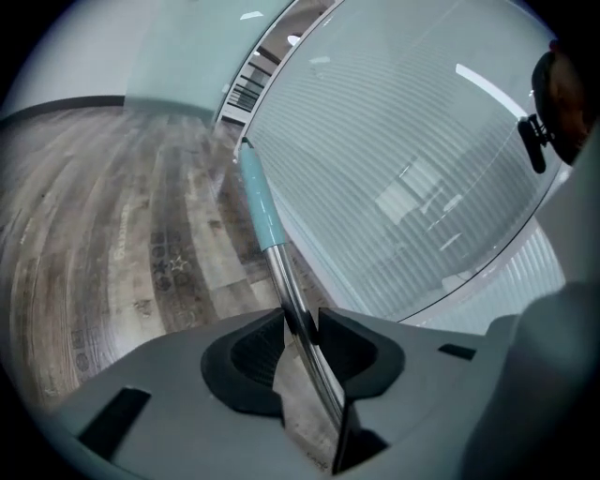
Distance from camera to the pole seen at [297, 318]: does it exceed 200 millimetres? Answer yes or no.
No.
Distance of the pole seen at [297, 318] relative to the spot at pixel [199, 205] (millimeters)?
452 millimetres.
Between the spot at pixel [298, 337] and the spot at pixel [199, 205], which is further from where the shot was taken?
The spot at pixel [199, 205].
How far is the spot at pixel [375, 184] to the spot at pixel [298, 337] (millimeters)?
413 millimetres.
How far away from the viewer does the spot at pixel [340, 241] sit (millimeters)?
454 millimetres.
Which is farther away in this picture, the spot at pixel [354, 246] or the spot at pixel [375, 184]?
The spot at pixel [354, 246].
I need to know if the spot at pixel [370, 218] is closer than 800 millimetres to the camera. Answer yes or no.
Yes.
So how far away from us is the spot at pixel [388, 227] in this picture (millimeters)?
357 millimetres.
